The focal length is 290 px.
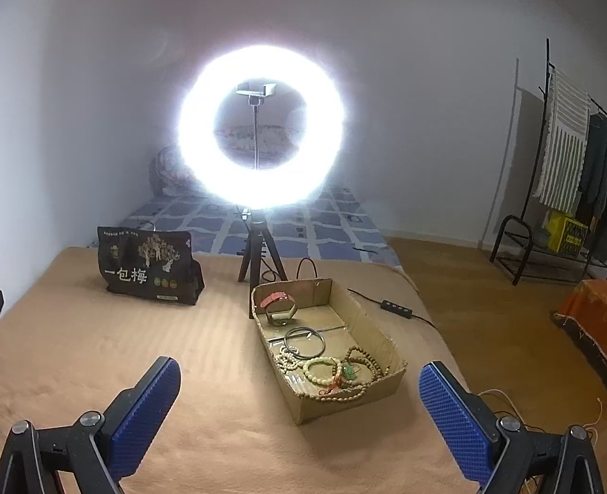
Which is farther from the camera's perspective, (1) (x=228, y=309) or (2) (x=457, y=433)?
(1) (x=228, y=309)

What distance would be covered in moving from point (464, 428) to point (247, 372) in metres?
0.388

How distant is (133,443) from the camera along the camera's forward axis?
61mm

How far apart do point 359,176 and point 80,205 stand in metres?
1.526

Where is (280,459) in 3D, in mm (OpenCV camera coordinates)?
(-27, 253, 278)

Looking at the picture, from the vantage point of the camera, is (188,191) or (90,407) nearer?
(90,407)

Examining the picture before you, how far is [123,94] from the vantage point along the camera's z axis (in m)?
0.835

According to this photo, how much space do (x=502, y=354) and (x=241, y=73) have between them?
1.279 meters

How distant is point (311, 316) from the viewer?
1.768 feet

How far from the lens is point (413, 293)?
0.671 meters

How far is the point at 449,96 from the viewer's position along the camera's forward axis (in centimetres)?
153.2

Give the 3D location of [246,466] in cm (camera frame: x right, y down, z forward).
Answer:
(-6.6, 25.6, 26.3)

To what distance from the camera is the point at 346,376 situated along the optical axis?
39.5 cm

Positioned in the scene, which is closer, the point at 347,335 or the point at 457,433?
the point at 457,433

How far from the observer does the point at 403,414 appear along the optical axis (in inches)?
13.74

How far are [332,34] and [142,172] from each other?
1.304 m

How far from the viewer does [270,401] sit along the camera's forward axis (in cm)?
35.8
